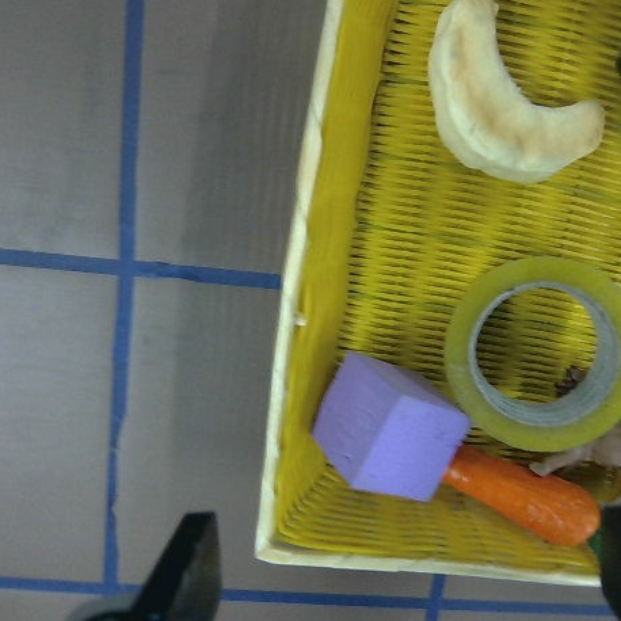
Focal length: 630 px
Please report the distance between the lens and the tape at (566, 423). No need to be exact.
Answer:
36 cm.
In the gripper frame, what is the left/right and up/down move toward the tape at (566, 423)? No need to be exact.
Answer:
10 cm right; 3 cm down.
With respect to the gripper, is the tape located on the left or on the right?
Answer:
Right.
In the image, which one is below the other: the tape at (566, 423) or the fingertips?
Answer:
The fingertips.
